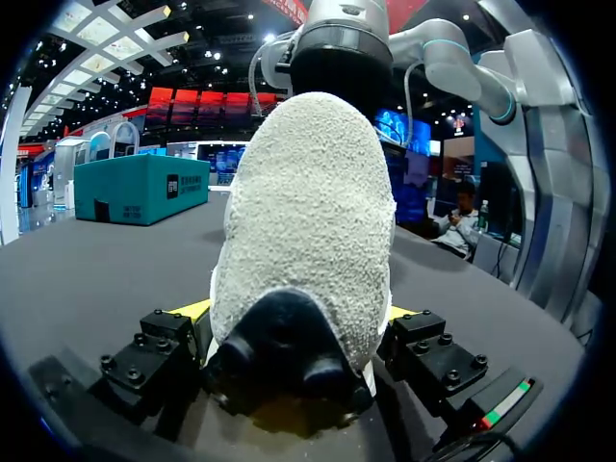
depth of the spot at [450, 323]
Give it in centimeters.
13.0 cm

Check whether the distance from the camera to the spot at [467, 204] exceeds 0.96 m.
yes

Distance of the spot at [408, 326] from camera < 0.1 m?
yes

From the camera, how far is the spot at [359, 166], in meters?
0.064 m

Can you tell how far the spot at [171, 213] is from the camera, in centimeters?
40.3 cm

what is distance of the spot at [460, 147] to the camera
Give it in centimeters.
334.7 cm

